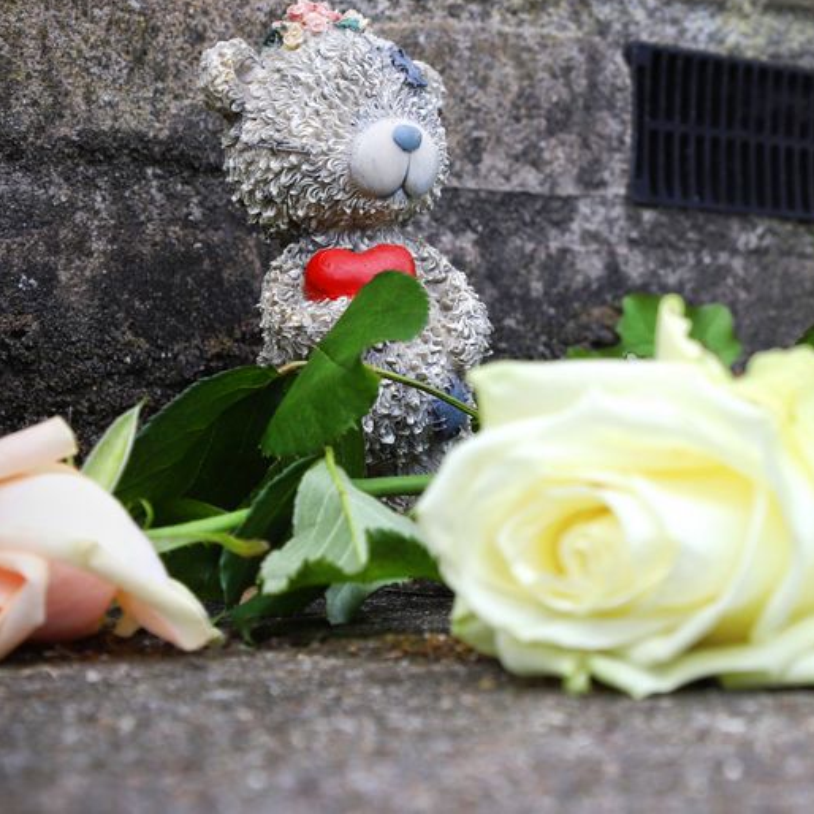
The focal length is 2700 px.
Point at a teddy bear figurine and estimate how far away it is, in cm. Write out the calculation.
Position in the image: (350, 206)
Endpoints: (287, 11), (429, 469)
Size in the image = sqrt((429 - 287)**2 + (469 - 11)**2) = 480 px
True size ~ 12.9 cm
Distance = focal length * true size / size in the image = 2700 * 12.9 / 480 = 72.6 cm
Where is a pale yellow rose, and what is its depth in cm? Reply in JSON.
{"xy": [670, 521], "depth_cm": 55.6}
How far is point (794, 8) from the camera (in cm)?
92.3
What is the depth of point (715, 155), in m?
0.904
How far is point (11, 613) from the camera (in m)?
0.600
